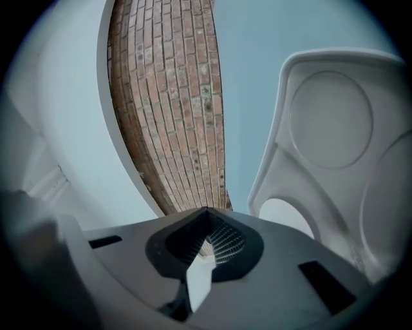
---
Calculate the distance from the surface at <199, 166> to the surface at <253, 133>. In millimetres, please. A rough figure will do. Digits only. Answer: 537
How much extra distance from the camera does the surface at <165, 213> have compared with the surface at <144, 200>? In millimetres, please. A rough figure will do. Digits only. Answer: 359
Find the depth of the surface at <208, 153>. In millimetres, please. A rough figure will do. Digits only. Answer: 699
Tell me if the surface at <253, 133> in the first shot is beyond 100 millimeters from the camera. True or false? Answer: true
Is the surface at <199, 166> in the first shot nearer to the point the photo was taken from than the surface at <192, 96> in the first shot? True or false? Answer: false
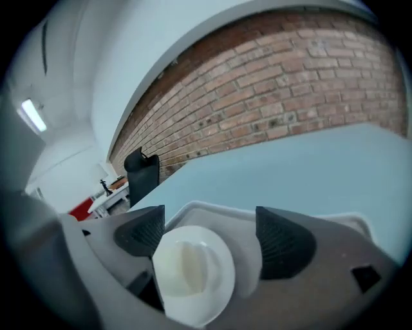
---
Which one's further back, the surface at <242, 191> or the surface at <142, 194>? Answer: surface at <142, 194>
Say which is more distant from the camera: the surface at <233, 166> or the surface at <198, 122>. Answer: surface at <198, 122>
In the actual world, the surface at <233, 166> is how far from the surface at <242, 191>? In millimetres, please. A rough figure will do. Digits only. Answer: 174
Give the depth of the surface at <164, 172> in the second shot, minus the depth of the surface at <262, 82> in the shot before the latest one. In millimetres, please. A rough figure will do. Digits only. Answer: 939
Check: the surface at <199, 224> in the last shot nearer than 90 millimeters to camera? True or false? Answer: false
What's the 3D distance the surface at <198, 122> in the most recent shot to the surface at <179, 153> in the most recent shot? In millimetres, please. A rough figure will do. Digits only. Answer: 347
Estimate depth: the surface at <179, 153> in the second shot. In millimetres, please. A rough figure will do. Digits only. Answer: 855
